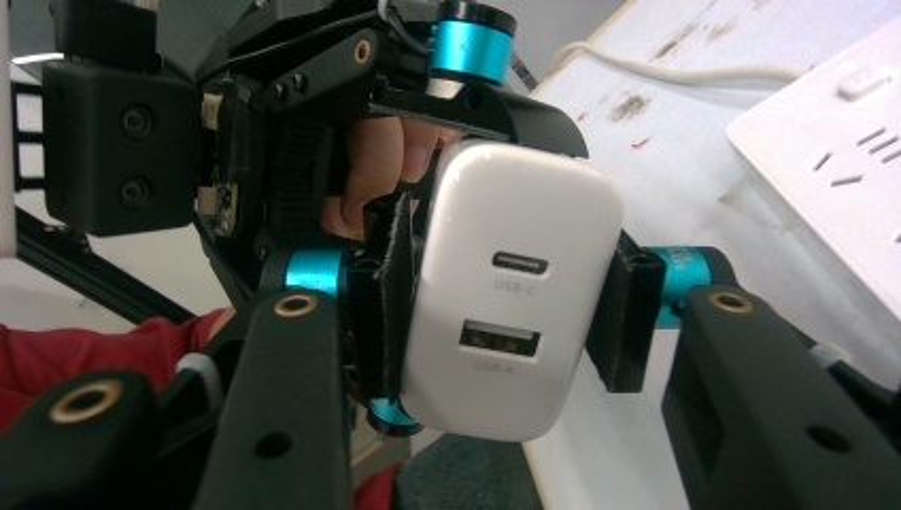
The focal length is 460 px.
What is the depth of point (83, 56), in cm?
12.7
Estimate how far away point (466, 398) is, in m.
0.093
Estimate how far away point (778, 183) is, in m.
0.167
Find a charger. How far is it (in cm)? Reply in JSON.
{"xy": [511, 287], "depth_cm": 8.7}
